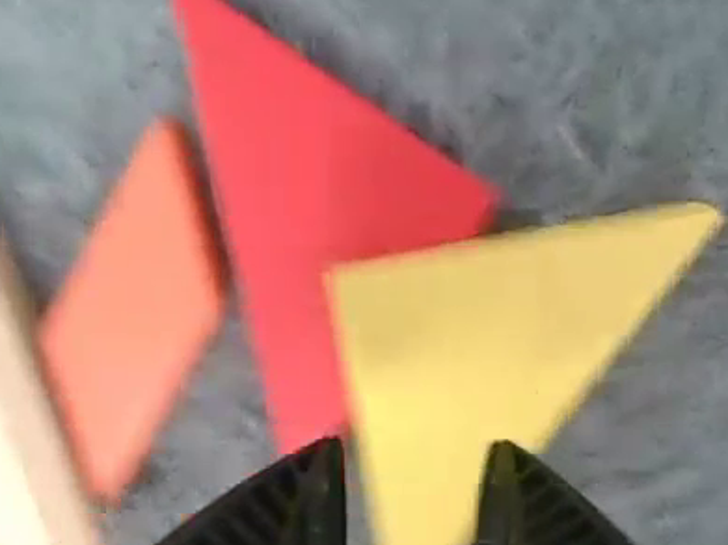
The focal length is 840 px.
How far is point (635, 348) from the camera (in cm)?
15.7
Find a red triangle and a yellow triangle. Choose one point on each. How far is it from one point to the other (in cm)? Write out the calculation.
Red triangle: pixel (324, 185), depth ≈ 14.9 cm
Yellow triangle: pixel (473, 343), depth ≈ 14.6 cm
Offset across the image ≈ 3.8 cm
Depth offset = 14.9 - 14.6 = 0.3 cm
Straight-line distance = √(offset across the image² + depth offset²) = √(3.8² + 0.3²) = 3.8 cm
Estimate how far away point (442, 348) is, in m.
0.147
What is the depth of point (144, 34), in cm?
15.4
